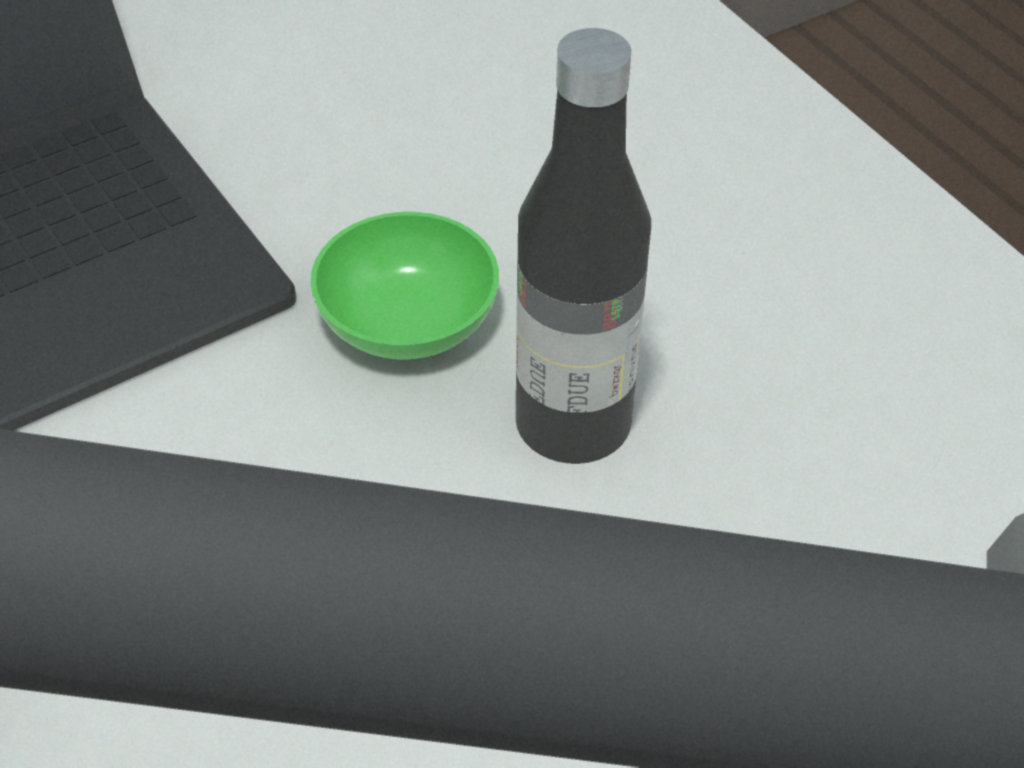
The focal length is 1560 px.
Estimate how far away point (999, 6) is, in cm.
215.6
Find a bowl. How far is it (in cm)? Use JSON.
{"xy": [405, 284], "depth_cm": 85.8}
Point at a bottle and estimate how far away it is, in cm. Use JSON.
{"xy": [582, 264], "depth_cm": 67.6}
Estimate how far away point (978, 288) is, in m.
0.864
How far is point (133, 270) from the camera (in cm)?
85.3
